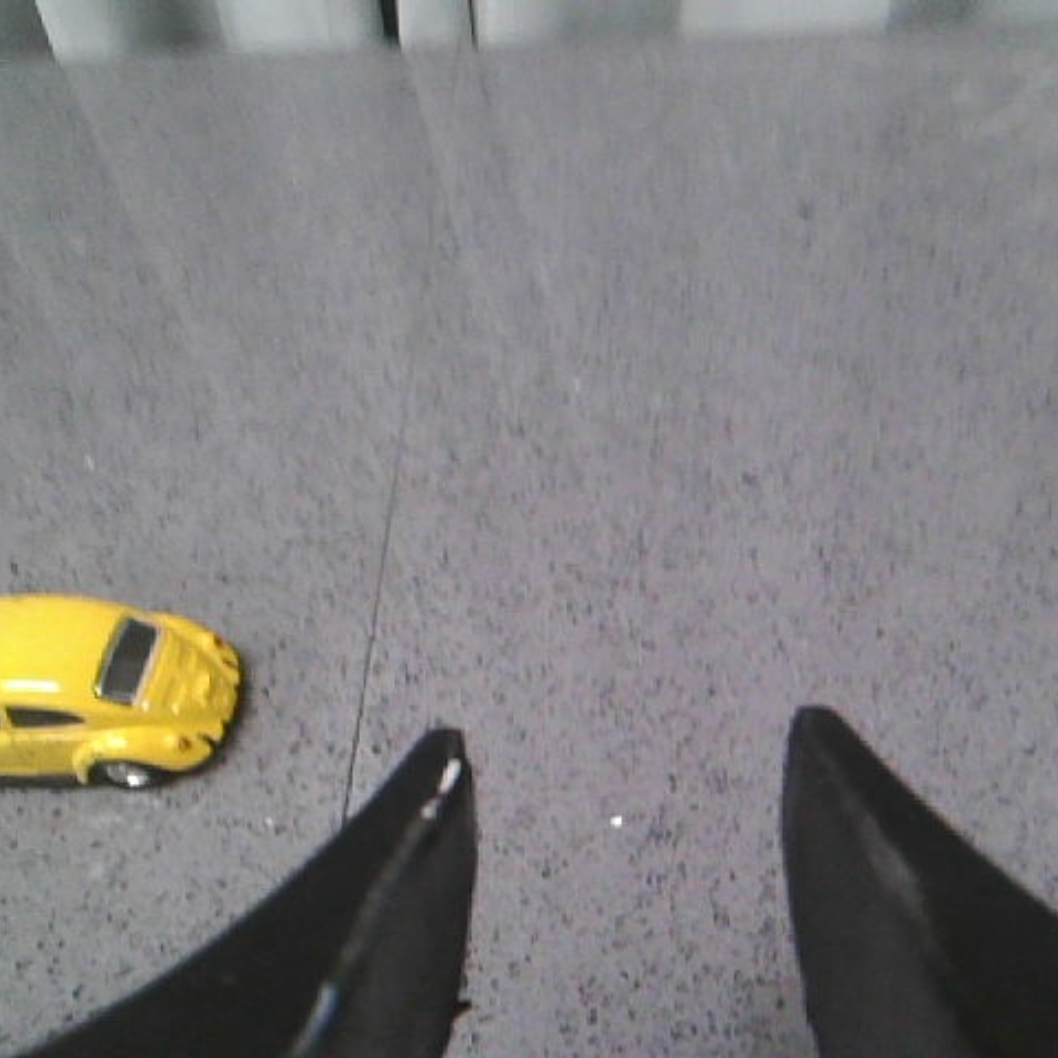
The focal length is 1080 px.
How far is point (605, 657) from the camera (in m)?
0.33
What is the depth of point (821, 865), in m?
0.10
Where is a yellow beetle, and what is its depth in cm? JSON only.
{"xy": [42, 684], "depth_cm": 28.2}
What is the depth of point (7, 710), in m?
0.28
